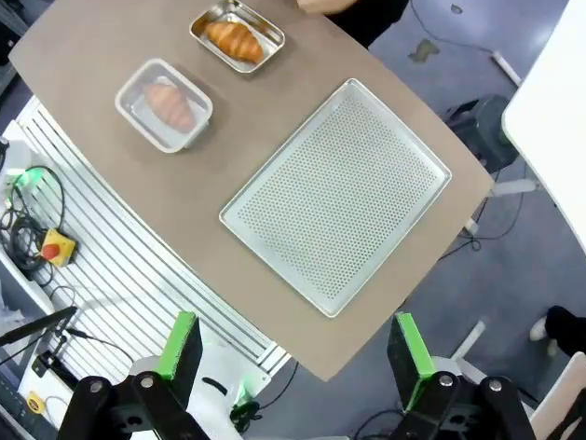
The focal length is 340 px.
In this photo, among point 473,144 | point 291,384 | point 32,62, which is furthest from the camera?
point 291,384

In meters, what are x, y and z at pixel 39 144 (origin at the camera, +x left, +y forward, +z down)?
(0.721, 0.753, -0.217)

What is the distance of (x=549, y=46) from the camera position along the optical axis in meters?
0.727

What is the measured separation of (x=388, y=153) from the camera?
67.7 cm

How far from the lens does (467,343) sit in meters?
1.564

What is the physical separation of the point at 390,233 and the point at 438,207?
126 millimetres

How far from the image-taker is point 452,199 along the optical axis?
68.7cm

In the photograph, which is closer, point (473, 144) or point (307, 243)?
point (307, 243)

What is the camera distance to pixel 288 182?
662mm

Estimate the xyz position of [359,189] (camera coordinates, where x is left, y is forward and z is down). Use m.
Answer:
(-0.133, 0.671, -0.061)

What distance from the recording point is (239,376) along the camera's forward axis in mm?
741

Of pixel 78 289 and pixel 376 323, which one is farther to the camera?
pixel 78 289

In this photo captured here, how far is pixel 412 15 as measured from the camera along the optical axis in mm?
1613

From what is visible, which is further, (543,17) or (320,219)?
(543,17)

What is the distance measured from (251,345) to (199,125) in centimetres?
52.7

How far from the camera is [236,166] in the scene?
65.7cm

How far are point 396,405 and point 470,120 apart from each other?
147.1 centimetres

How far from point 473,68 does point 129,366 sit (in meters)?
2.148

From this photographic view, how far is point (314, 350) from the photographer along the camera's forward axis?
66.2 cm

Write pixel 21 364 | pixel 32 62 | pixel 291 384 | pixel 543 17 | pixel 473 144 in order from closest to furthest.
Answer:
pixel 32 62 < pixel 21 364 < pixel 473 144 < pixel 291 384 < pixel 543 17

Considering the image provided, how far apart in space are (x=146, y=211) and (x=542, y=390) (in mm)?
2546

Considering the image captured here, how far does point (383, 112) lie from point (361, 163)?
124mm

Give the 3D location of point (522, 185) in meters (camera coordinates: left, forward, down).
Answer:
(-0.782, 0.964, -0.120)
